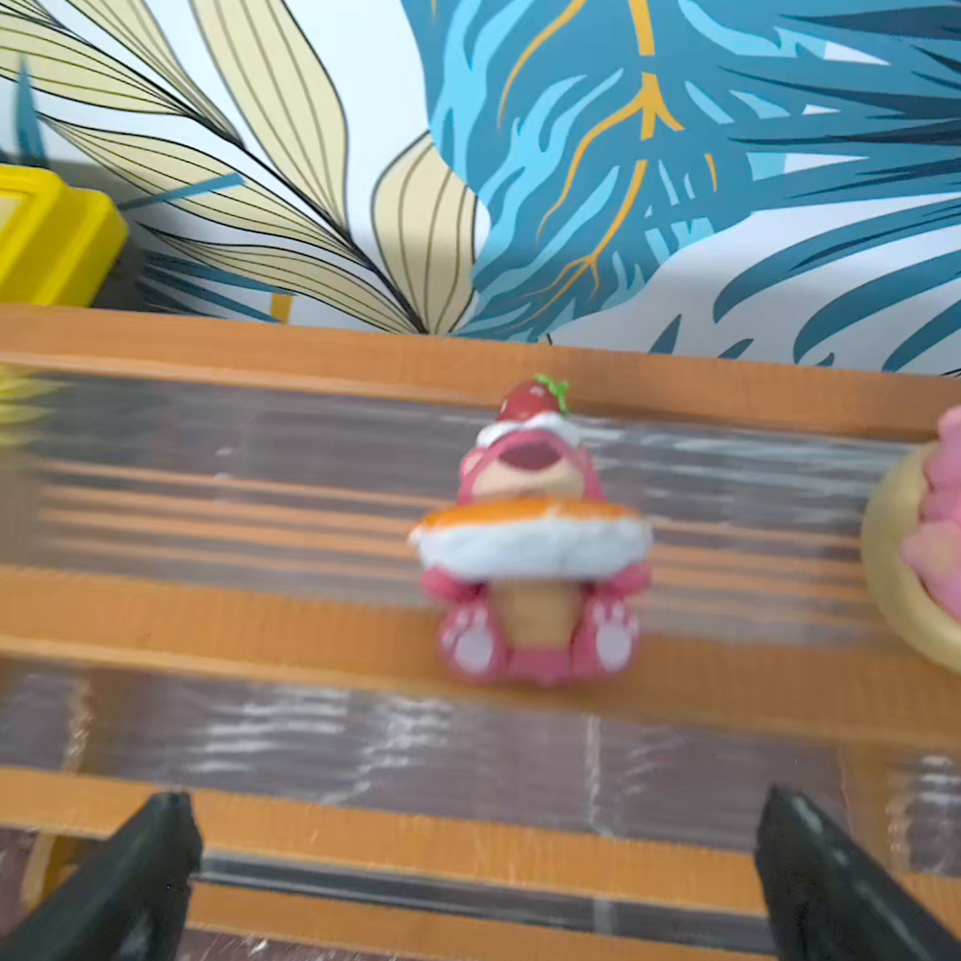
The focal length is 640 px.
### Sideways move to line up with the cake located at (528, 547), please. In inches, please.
Maybe 0.4 in to the right.

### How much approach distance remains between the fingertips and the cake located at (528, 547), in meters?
Looks like 0.048 m.

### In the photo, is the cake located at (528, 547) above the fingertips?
Yes.

